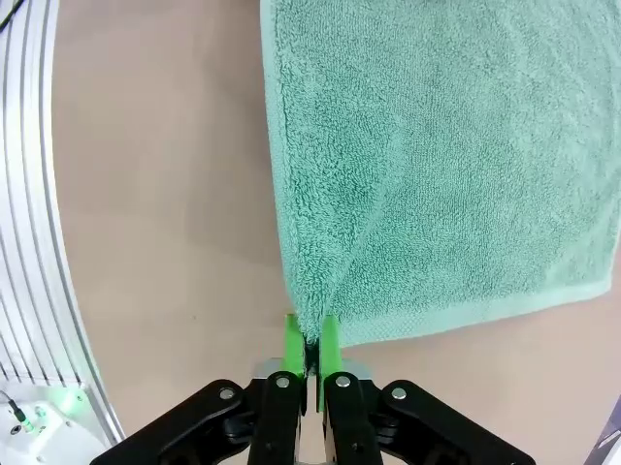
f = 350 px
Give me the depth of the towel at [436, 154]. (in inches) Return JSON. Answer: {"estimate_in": 6.6}
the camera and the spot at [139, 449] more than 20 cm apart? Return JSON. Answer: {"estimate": false}
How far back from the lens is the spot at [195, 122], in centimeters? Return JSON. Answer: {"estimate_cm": 18.0}
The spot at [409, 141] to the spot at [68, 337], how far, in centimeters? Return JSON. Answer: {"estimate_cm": 42.0}
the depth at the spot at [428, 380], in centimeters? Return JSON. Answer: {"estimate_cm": 24.2}
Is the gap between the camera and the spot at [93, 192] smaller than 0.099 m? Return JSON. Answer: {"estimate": false}
